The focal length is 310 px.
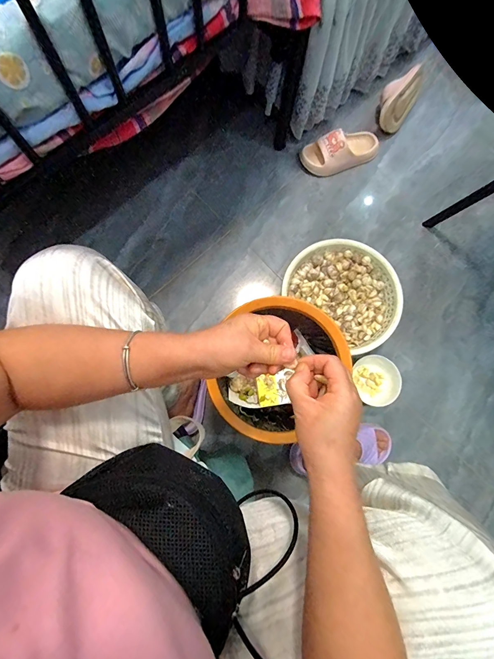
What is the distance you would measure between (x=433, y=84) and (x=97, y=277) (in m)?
1.228

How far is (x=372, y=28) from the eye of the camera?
815 millimetres

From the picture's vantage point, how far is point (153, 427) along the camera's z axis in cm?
44.8

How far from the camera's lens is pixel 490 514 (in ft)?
2.456

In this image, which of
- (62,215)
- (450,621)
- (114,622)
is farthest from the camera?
(62,215)

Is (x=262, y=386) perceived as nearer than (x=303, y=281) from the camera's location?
Yes

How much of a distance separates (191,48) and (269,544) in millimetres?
763

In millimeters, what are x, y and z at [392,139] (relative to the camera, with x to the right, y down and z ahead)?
(451, -589, 979)

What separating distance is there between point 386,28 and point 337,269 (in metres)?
0.687

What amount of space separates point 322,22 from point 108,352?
77.9 cm

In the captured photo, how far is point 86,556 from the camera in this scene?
0.229 metres

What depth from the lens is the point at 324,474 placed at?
300 millimetres

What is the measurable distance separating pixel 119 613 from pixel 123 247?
0.859m

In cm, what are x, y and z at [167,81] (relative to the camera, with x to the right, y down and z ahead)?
(-13.6, -42.1, 53.5)

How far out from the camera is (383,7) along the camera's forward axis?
2.601 feet

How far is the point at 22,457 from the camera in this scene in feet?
1.310

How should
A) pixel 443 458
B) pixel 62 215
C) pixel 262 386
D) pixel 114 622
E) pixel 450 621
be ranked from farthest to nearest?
pixel 62 215
pixel 443 458
pixel 262 386
pixel 450 621
pixel 114 622

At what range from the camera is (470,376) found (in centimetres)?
82.4

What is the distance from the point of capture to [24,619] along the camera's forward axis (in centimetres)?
17.8

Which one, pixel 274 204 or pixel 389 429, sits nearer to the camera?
pixel 389 429

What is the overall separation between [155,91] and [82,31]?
0.146 metres

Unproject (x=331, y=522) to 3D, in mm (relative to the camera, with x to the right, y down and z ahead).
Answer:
(79, 181, 292)

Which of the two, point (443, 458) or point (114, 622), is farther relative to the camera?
point (443, 458)
